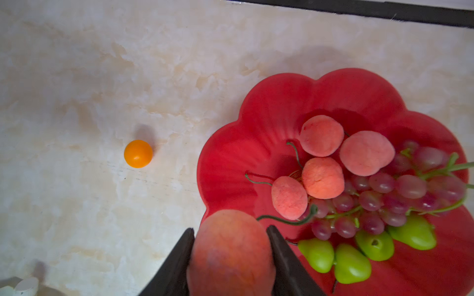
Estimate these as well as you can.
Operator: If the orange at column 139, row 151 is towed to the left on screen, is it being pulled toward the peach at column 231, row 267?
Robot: No.
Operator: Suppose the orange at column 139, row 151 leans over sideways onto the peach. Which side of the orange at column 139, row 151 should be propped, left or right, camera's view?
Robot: Right.
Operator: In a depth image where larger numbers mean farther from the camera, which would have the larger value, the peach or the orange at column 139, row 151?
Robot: The orange.
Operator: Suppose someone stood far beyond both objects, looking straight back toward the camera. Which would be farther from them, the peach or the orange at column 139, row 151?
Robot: The peach.
